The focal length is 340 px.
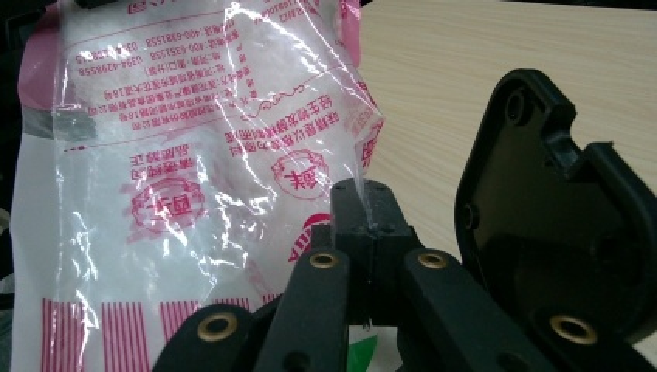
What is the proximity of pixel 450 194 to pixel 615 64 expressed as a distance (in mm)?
225

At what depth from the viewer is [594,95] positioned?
0.30 m

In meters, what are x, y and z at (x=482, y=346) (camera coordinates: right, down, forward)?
(0.023, 0.023, 0.049)

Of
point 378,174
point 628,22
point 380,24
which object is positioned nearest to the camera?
point 378,174

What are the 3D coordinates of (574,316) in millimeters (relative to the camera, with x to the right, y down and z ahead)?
(42, 22, 56)

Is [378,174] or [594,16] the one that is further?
[594,16]

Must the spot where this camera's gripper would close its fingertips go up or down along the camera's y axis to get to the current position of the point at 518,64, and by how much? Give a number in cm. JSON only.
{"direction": "up", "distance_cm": 13.8}

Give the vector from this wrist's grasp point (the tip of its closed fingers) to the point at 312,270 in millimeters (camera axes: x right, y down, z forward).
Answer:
(-12, 11, -43)

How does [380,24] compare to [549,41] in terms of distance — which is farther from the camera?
[380,24]

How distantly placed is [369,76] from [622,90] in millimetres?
252

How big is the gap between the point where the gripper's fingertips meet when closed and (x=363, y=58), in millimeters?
403

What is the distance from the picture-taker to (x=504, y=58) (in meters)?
0.38

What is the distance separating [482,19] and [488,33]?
45 mm

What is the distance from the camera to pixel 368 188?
11.1cm

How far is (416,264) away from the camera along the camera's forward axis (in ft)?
0.23

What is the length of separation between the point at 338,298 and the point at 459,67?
1.291ft

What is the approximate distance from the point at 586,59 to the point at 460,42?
5.49 inches

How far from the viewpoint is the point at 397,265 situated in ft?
0.26

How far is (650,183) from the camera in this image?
228 mm

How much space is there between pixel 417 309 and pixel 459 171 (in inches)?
9.37

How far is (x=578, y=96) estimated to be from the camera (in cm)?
30.4

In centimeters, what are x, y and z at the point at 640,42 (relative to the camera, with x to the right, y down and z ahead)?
(31.1, -14.2, 33.4)

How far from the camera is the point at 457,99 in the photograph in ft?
1.14

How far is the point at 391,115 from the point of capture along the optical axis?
360 millimetres

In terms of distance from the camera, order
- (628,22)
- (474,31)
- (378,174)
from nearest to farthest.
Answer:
(378,174), (628,22), (474,31)

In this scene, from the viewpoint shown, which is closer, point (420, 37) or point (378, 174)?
point (378, 174)

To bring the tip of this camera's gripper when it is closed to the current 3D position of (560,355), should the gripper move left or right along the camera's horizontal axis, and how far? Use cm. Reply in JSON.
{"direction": "right", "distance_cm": 2.6}
